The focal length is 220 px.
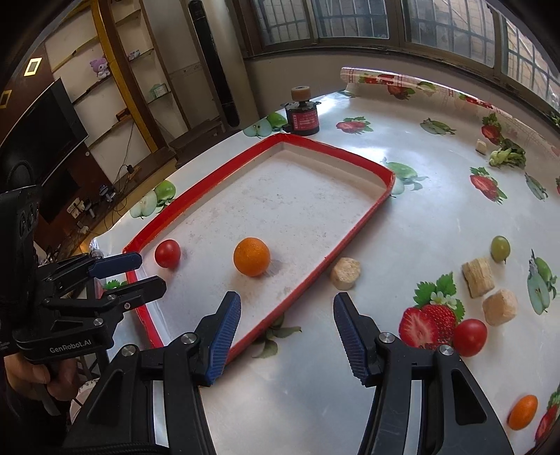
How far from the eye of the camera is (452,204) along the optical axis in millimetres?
209

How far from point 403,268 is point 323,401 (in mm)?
136

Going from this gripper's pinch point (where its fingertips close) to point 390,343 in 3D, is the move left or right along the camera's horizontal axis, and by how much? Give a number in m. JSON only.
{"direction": "right", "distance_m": 0.040}

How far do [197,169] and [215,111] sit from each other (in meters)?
1.946

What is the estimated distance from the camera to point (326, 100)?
0.451 m

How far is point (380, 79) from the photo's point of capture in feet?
1.186

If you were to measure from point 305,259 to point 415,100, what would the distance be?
51.8 centimetres

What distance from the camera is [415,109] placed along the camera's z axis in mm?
385

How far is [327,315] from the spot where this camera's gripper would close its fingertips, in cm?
5.9

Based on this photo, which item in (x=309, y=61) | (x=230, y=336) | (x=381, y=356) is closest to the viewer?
(x=381, y=356)

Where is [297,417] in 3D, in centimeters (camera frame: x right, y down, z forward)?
(0.9, 13.4, 12.3)

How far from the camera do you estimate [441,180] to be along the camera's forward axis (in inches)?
9.27

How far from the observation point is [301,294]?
0.598 feet

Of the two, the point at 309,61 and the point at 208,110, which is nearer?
the point at 309,61

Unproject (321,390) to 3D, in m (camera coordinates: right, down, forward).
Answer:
(0.027, 0.113, 0.134)

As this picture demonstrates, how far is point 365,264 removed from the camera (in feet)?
0.626

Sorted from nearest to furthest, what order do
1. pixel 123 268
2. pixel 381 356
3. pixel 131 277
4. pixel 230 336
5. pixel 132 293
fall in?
1. pixel 381 356
2. pixel 230 336
3. pixel 132 293
4. pixel 123 268
5. pixel 131 277

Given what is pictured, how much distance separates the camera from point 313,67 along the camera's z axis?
120.1 centimetres

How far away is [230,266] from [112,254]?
0.751 feet

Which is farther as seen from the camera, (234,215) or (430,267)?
(234,215)

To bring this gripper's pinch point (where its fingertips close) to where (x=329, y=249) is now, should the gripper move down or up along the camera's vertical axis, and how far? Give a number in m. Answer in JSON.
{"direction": "up", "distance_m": 0.028}

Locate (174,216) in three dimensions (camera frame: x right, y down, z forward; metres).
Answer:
(-0.152, -0.033, 0.266)

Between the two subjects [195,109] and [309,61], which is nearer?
[309,61]

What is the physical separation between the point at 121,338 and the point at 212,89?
201.5 cm

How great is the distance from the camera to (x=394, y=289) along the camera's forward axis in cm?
17.0

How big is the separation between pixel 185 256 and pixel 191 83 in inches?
84.29

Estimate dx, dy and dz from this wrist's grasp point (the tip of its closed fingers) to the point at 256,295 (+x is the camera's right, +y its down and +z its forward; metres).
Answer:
(-0.028, 0.013, 0.062)
